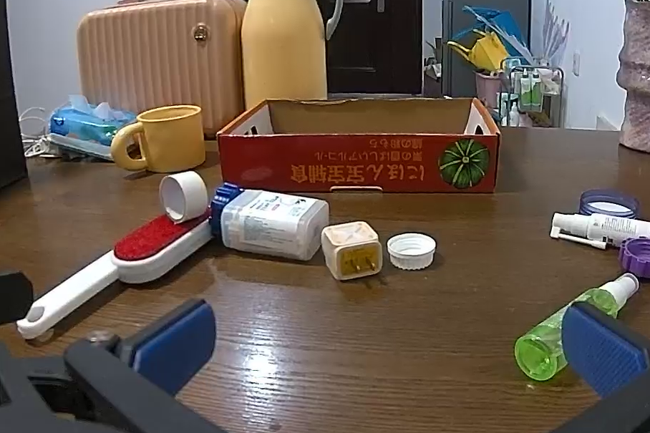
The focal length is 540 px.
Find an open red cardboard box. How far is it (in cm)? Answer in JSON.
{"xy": [359, 155], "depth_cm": 60.4}
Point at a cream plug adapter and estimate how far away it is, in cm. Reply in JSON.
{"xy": [351, 250], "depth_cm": 42.6}
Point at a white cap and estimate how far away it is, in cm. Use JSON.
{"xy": [411, 250], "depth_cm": 45.2}
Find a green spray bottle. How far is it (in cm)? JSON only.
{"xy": [544, 348], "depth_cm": 30.3}
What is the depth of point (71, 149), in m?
0.756
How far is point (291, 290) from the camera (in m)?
0.419
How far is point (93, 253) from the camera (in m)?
0.467
